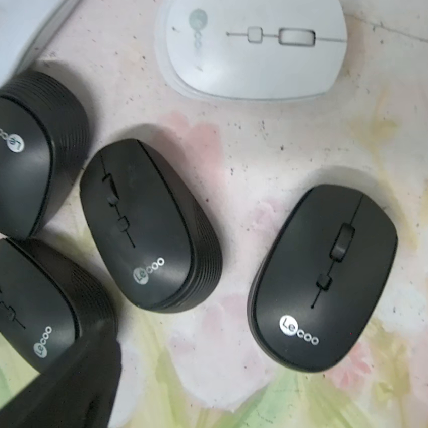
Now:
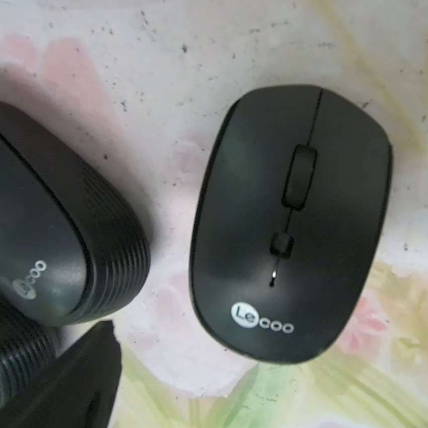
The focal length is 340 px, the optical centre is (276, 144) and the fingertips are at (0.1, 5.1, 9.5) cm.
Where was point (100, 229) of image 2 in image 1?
[202, 246]
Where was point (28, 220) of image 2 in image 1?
[162, 229]
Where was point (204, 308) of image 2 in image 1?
[260, 315]
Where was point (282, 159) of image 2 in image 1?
[333, 228]
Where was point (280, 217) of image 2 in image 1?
[326, 264]
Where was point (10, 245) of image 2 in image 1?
[144, 242]
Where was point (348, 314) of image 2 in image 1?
[353, 342]
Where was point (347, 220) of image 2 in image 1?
[365, 276]
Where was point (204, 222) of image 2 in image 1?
[274, 257]
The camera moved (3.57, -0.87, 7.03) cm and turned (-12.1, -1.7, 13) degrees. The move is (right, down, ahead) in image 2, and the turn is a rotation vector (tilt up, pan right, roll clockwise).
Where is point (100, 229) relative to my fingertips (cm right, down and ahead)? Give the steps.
In image 1: (202, 246)
Lens distortion: small
With the camera's turn undone = (202, 246) rotated by (12.1, 1.7, -13) degrees = (231, 184)
Disparity in x = 231 - 100 = 131 px
Pixels from centre = 231 - 276 = -45 px
Depth = (focal length * move right - pixels from centre * move ahead) / disparity = (340 * 3.57 - (-45) * 7.03) / 131 = (1213.8 - (-316.35)) / 131 = 1530.15 / 131 = 11.7 cm
Right of the camera ≈ -6.1 cm
Down from the camera ≈ 2.7 cm
From the fingertips = (right, down, depth) - fingertips = (-6.1, 2.7, 11.7) - (0.1, 5.1, 9.5) = (-6.2, -2.4, 2.2) cm
Would the fingertips close on that exact spot? no
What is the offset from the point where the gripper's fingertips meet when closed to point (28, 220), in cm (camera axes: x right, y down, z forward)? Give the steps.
In image 1: (162, 229)
Lens distortion: small
With the camera's turn undone = (162, 229) rotated by (12.1, 1.7, -13) degrees = (190, 177)
Disparity in x = 190 - 28 = 162 px
Pixels from centre = 190 - 276 = -86 px
Depth = (focal length * move right - pixels from centre * move ahead) / disparity = (340 * 3.57 - (-86) * 7.03) / 162 = (1213.8 - (-604.58)) / 162 = 1818.38 / 162 = 11.2 cm
Right of the camera ≈ -8.2 cm
Down from the camera ≈ 2.3 cm
From the fingertips = (right, down, depth) - fingertips = (-8.2, 2.3, 11.2) - (0.1, 5.1, 9.5) = (-8.3, -2.8, 1.7) cm
Would the fingertips close on that exact spot? no
